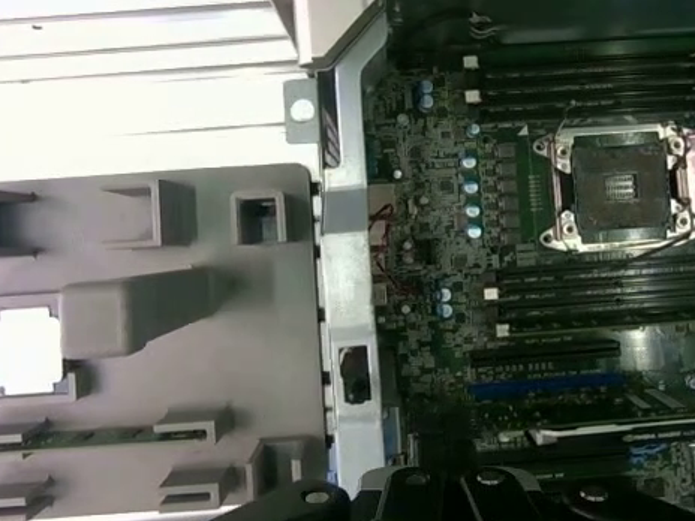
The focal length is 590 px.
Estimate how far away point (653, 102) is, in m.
0.36
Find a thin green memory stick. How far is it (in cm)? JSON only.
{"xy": [95, 436], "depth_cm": 35.2}
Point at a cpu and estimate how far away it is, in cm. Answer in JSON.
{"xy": [27, 346], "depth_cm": 34.7}
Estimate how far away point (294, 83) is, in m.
0.38
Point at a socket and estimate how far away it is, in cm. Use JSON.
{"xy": [620, 186], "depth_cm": 35.8}
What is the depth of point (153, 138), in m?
0.37
